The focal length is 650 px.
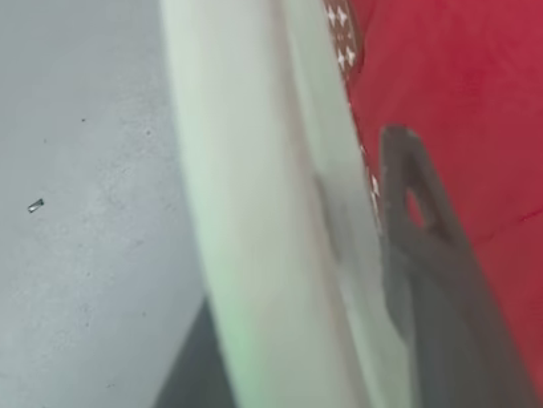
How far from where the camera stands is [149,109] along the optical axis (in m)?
0.36

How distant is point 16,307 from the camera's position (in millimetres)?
396

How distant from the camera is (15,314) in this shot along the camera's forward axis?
15.64 inches

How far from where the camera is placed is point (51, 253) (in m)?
0.39

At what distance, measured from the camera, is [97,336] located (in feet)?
1.30

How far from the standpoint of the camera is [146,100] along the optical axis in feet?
1.19

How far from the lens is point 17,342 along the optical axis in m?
0.40

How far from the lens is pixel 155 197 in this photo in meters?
0.38

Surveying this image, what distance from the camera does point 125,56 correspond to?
359 mm
